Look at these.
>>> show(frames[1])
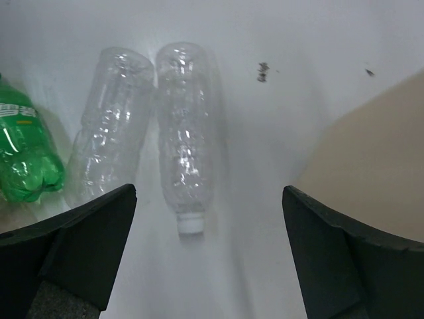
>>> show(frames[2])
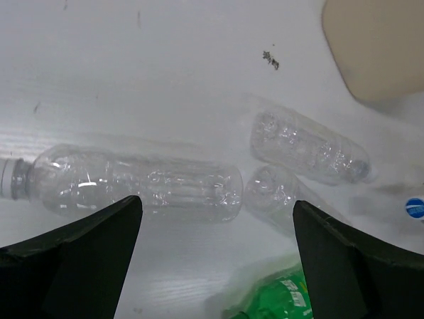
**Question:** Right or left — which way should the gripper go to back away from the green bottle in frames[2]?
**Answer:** left

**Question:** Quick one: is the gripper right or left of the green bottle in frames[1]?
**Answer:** right

